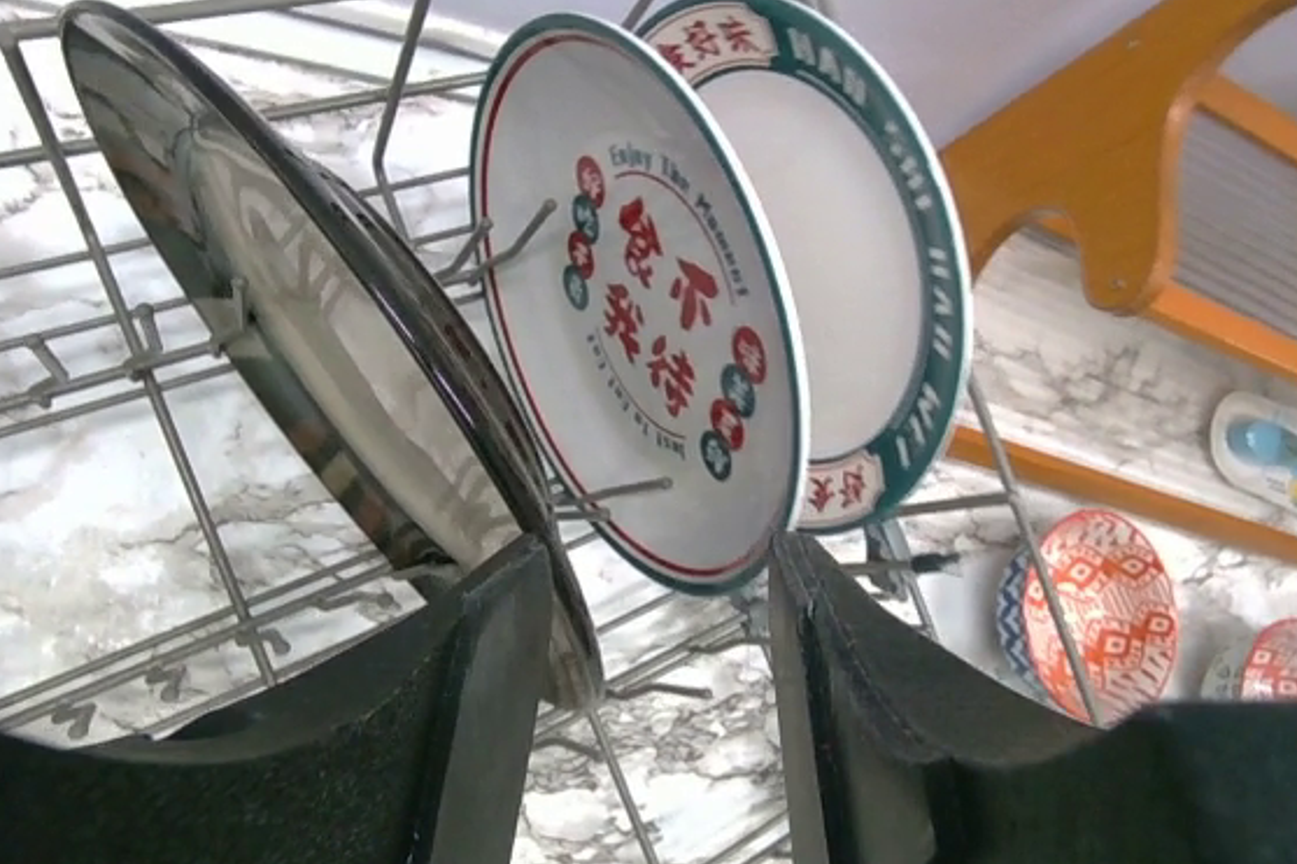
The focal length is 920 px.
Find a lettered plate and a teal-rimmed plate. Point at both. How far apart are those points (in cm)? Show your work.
Lettered plate: at (648, 315), depth ≈ 32.3 cm
Teal-rimmed plate: at (869, 220), depth ≈ 30.2 cm
Difference across the image ≈ 8.0 cm
Depth difference = 32.3 − 30.2 = 2.1 cm
Distance = √(difference across the image² + depth difference²) = √(8.0² + 2.1²) = 8.3 cm
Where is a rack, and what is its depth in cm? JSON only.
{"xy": [159, 371], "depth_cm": 37.1}
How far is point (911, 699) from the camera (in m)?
0.080
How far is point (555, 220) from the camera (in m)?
0.350
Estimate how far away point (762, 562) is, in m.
0.285
